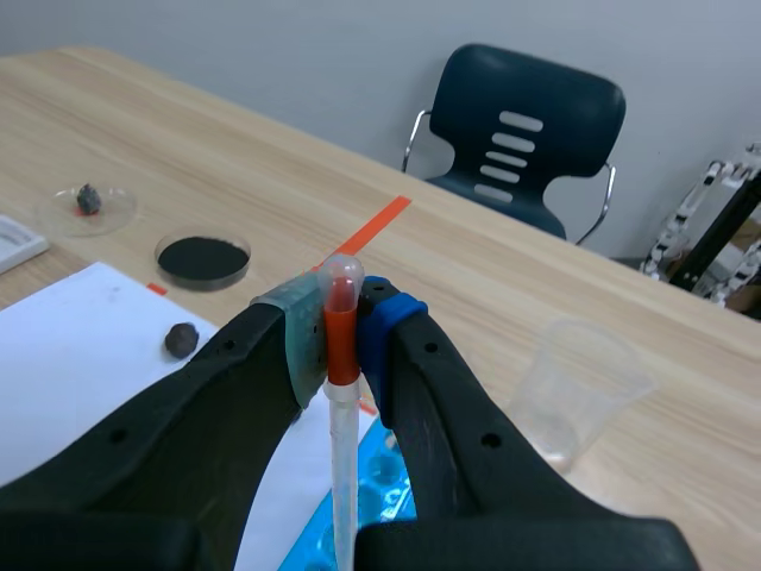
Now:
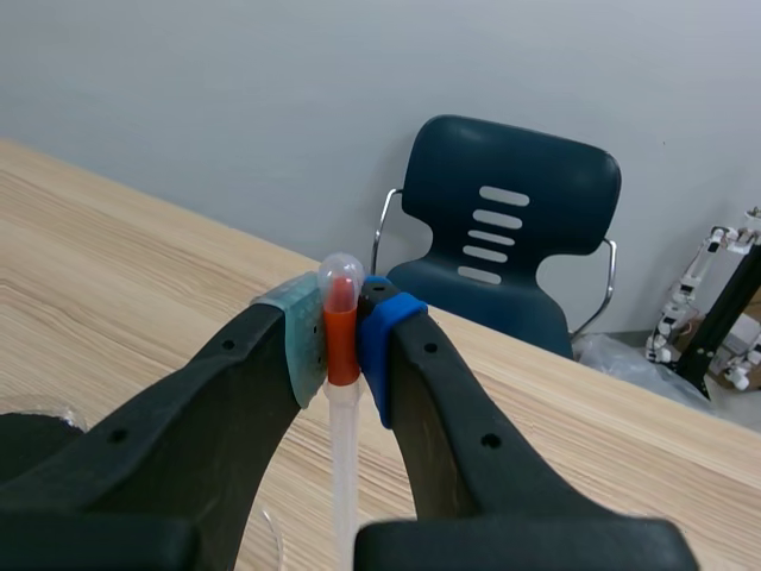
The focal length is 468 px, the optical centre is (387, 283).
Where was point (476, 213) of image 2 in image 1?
[494, 136]
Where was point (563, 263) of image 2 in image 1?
[567, 183]
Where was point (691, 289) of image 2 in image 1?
[685, 219]
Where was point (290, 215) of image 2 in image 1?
[329, 132]
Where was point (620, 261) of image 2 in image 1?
[619, 185]
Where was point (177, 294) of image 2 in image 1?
[278, 176]
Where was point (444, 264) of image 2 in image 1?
[463, 182]
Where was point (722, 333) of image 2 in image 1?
[708, 260]
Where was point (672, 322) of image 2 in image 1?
[664, 249]
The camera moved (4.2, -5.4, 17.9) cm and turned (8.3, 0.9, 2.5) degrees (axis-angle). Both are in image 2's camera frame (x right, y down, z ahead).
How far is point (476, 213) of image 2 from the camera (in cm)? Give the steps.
Match in image 1: (494, 136)
Lens distortion: small
Without the rotation = (494, 136) rotated by (-8.3, -0.9, -2.5) degrees = (478, 204)
Shift in y = 204 - 213 = -9 px, too small to triangulate
Depth ≈ 103.6 cm
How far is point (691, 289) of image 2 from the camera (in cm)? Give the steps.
Match in image 1: (685, 219)
Lens distortion: small
Without the rotation = (685, 219) rotated by (-8.3, -0.9, -2.5) degrees = (670, 275)
Shift in x = 670 - 691 = -21 px
Pixels from centre = 670 - 387 = 283 px
Depth = (focal length · move right - pixels from centre · move ahead) / shift = (468 · 4.2 - 283 · 17.9) / (-21) = (1965.6 - 5065.7) / (-21) = -3100.1 / (-21) = 147.6 cm
